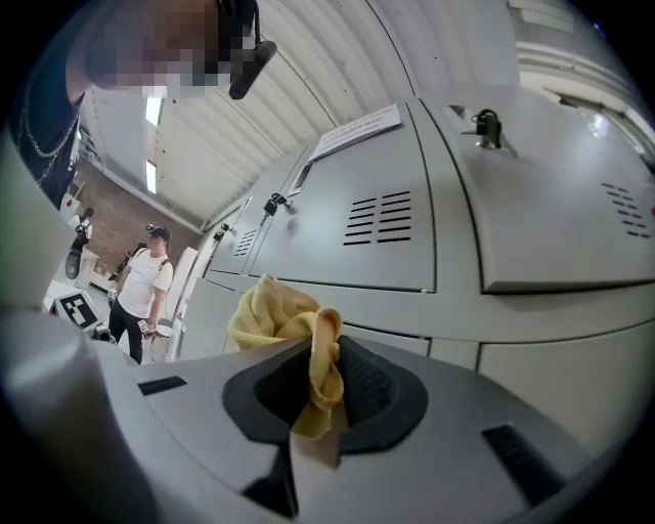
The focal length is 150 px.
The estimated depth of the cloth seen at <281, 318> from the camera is 11.1 centimeters.
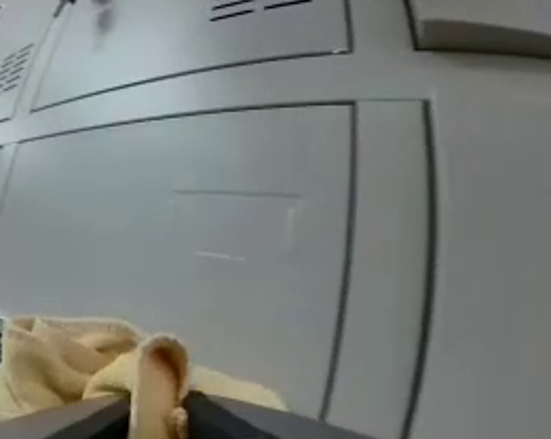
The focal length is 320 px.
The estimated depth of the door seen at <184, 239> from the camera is 15.2 centimeters.
